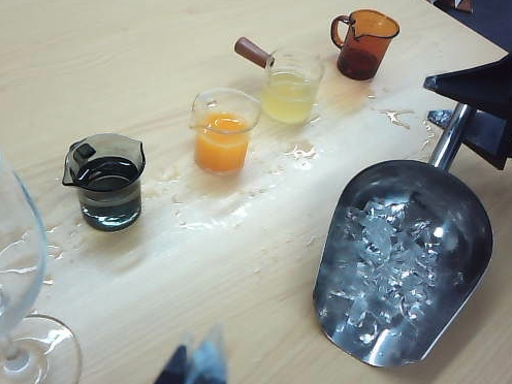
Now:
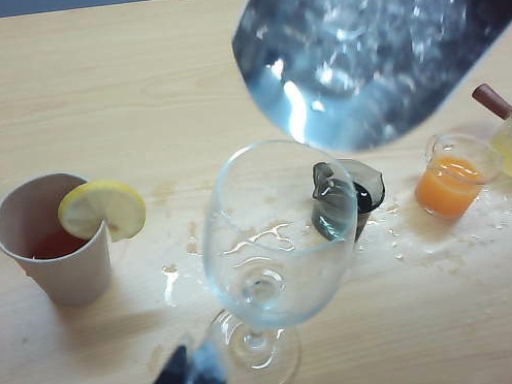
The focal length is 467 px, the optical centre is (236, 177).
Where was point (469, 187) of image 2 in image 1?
[237, 138]
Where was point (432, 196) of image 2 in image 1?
[207, 156]
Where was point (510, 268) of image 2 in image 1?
[289, 209]
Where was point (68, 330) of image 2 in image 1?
out of view
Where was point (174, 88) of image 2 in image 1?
out of view
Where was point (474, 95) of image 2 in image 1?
[236, 50]
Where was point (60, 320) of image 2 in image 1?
out of view
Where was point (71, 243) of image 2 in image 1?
out of view
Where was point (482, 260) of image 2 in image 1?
[263, 207]
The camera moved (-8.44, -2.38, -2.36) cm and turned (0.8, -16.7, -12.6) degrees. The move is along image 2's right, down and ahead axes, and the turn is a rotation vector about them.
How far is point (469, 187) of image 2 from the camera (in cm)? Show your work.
In image 1: (237, 138)
Lens distortion: small
Corrected for the turn = (237, 138) rotated by (-0.8, 16.7, 12.6) degrees = (384, 160)
Parallax in x = 384 - 469 = -85 px
Pixels from centre = 384 - 236 = 148 px
Depth = (focal length * move right - pixels from centre * move ahead) / parallax = (467 * (-8.44) - 148 * (-2.36)) / (-85) = (-3941.48 - (-349.28)) / (-85) = -3592.2 / (-85) = 42.3 cm
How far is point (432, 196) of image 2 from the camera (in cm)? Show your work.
In image 1: (207, 156)
Lens distortion: small
Corrected for the turn = (207, 156) rotated by (-0.8, 16.7, 12.6) degrees = (349, 171)
Parallax in x = 349 - 432 = -83 px
Pixels from centre = 349 - 236 = 113 px
Depth = (focal length * move right - pixels from centre * move ahead) / parallax = (467 * (-8.44) - 113 * (-2.36)) / (-83) = (-3941.48 - (-266.68)) / (-83) = -3674.8 / (-83) = 44.3 cm
